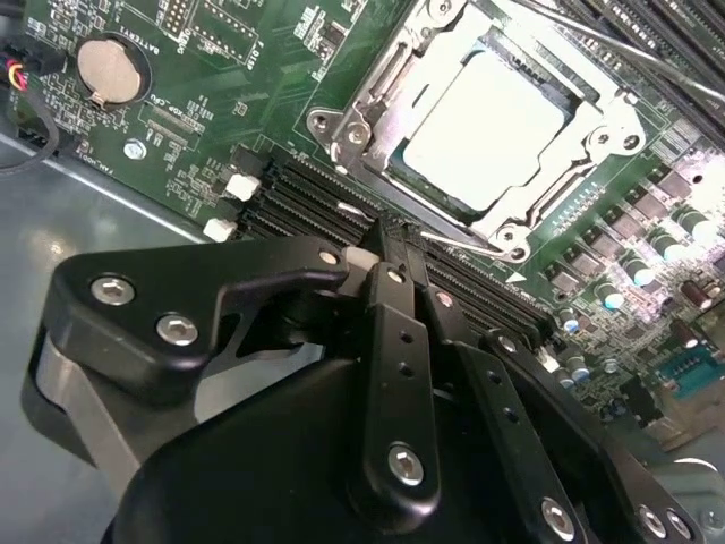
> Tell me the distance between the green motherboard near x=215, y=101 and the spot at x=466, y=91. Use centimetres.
About 8.4 centimeters
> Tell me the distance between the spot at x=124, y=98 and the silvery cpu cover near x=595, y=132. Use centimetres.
About 15.8 centimeters
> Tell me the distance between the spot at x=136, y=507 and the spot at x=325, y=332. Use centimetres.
About 6.6 centimeters
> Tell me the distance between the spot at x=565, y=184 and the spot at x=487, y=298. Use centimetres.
About 5.8 centimeters
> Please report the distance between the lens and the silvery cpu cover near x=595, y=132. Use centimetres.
About 14.9 centimeters
